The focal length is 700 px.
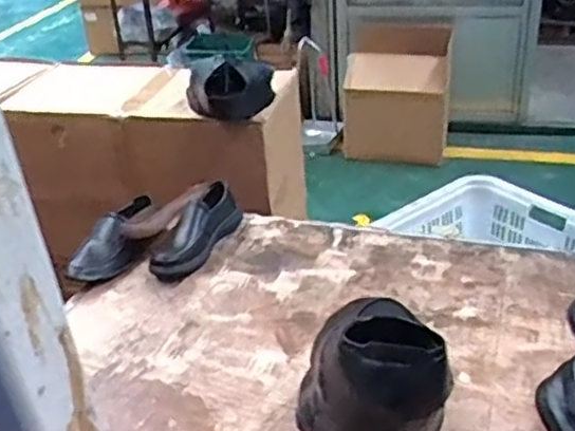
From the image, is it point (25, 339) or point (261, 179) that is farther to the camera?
point (261, 179)

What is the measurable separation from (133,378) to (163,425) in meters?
0.124

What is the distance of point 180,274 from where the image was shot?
1283 millimetres

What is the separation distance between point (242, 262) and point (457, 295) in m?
0.406

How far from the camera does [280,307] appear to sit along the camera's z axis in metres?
1.222

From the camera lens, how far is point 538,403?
99.2 cm

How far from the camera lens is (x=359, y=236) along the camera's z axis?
139.2 centimetres

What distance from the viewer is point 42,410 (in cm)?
46.6

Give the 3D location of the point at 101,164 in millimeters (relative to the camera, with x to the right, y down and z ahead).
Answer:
(-424, -117, 1610)

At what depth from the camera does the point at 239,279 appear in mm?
1275

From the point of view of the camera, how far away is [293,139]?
1.788 m

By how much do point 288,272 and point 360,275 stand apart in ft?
0.449

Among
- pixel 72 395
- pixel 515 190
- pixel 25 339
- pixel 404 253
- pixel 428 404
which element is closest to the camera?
pixel 25 339

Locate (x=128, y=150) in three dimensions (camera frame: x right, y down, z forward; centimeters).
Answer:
(-35.7, -14.6, 158.0)

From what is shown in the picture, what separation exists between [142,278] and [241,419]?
0.411m

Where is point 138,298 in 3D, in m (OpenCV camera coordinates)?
(-0.264, 0.148, 1.251)

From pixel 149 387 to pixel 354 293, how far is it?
1.255 feet

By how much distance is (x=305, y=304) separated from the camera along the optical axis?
4.026ft

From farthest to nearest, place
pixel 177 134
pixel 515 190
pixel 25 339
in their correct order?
1. pixel 515 190
2. pixel 177 134
3. pixel 25 339

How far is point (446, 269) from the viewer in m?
1.283

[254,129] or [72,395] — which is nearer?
[72,395]

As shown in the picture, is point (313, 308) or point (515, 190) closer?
point (313, 308)

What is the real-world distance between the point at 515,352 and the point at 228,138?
2.508 ft
